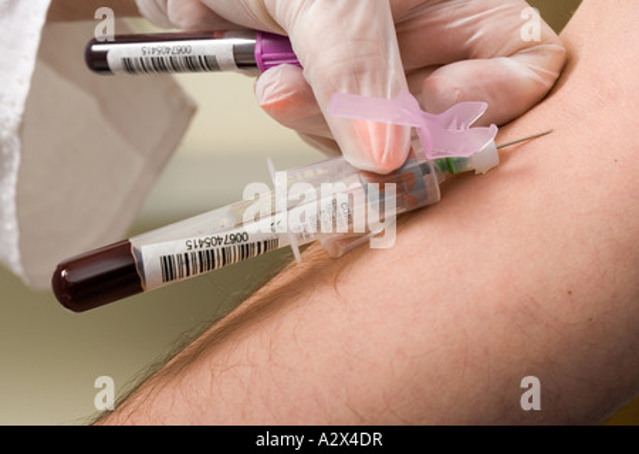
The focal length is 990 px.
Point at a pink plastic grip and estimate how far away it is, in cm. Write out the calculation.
Pixel: (428, 125)
Edge pixels: (331, 101), (493, 139)
Size in pixels = sqrt((493 - 331)**2 + (139 - 101)**2) = 166 px
Actual size ~ 4.6 cm
Distance = focal length * actual size / size in pixels = 990 * 4.6 / 166 = 27.4 cm
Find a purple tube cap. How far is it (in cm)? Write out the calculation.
Pixel: (274, 51)
Edge pixels: (256, 44), (300, 64)
Size in pixels = sqrt((300 - 256)**2 + (64 - 44)**2) = 48 px
Actual size ~ 1.6 cm
Distance = focal length * actual size / size in pixels = 990 * 1.6 / 48 = 33.0 cm
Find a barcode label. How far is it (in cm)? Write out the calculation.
Pixel: (171, 57)
Edge pixels: (107, 58), (235, 57)
Size in pixels = sqrt((235 - 107)**2 + (58 - 57)**2) = 128 px
Actual size ~ 4.2 cm
Distance = focal length * actual size / size in pixels = 990 * 4.2 / 128 = 32.5 cm
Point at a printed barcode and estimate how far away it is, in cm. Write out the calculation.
Pixel: (210, 260)
Edge pixels: (162, 271), (279, 243)
Size in pixels = sqrt((279 - 162)**2 + (271 - 243)**2) = 120 px
Actual size ~ 3.3 cm
Distance = focal length * actual size / size in pixels = 990 * 3.3 / 120 = 27.2 cm
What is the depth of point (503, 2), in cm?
31.9
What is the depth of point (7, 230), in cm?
37.0
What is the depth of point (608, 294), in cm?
25.9
